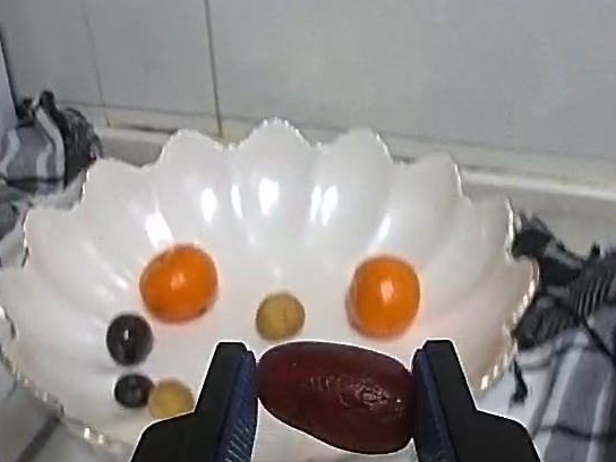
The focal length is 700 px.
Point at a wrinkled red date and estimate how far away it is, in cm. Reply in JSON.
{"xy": [338, 393], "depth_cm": 11.8}
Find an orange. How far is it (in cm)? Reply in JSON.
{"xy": [382, 296], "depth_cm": 36.7}
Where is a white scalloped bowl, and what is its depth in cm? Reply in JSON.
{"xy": [288, 214], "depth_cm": 46.4}
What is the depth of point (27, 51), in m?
0.54
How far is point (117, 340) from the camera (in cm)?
35.8
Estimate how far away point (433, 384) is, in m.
0.11
